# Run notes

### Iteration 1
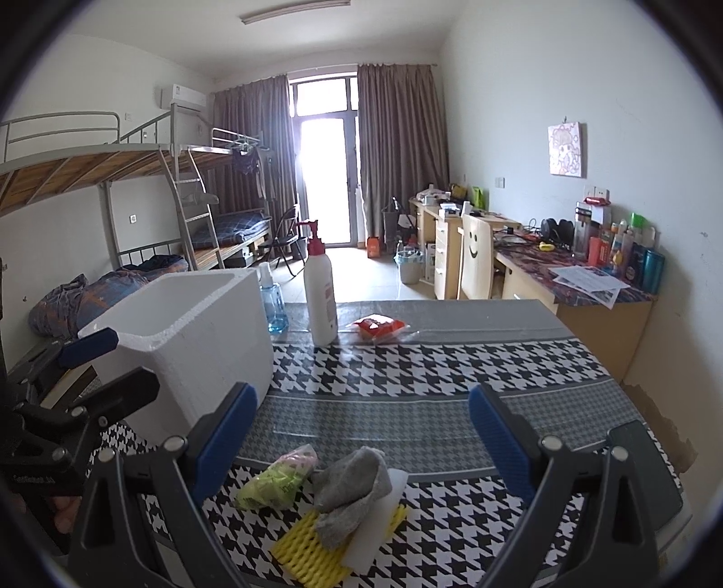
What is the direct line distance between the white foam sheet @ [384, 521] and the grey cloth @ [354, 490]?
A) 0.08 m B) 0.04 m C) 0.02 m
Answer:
B) 0.04 m
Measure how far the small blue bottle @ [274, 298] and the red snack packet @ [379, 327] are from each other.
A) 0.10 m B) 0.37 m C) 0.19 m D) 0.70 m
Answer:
C) 0.19 m
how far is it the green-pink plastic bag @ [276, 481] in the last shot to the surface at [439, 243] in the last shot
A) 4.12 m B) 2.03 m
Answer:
B) 2.03 m
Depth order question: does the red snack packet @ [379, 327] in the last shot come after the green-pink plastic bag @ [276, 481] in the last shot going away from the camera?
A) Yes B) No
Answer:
A) Yes

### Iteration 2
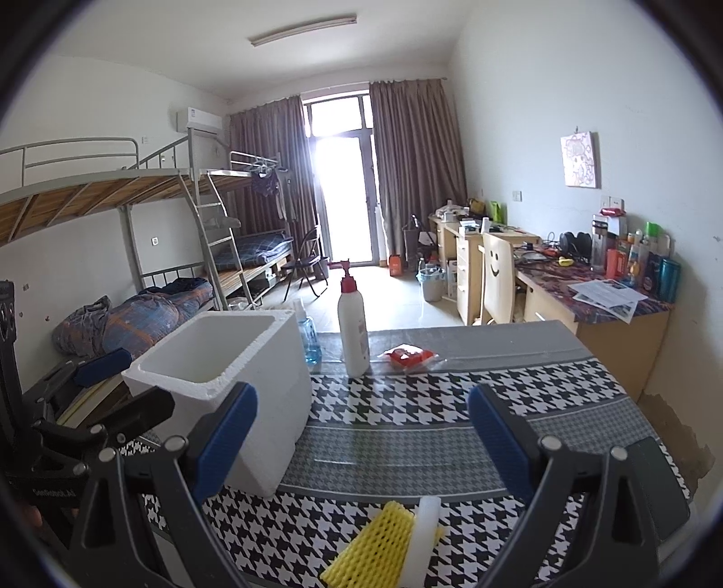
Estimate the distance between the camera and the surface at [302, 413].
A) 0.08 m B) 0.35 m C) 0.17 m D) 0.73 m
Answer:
B) 0.35 m
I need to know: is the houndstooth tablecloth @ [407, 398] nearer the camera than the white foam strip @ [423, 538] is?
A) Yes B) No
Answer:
B) No
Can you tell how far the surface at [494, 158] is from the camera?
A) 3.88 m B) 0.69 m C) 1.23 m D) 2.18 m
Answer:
D) 2.18 m
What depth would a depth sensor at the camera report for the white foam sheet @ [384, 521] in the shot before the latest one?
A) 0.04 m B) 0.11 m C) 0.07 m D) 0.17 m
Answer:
D) 0.17 m
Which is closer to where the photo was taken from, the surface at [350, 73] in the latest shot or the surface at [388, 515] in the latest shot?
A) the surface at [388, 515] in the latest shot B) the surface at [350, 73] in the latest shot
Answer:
A) the surface at [388, 515] in the latest shot
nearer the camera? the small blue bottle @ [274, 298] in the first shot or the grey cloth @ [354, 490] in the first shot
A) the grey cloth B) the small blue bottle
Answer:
A) the grey cloth
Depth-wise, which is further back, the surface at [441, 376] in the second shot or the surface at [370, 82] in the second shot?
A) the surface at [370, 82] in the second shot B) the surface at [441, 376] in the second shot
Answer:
A) the surface at [370, 82] in the second shot
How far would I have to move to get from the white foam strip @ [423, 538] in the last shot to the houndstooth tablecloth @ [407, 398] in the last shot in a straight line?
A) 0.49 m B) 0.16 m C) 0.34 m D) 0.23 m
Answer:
D) 0.23 m
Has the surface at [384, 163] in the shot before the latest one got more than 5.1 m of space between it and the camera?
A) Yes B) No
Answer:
B) No
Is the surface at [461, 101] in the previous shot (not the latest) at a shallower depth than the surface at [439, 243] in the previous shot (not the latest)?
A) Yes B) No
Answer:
B) No
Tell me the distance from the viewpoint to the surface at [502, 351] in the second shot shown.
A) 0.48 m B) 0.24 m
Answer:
A) 0.48 m
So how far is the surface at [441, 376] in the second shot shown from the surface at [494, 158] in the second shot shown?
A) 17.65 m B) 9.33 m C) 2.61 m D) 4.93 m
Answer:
C) 2.61 m
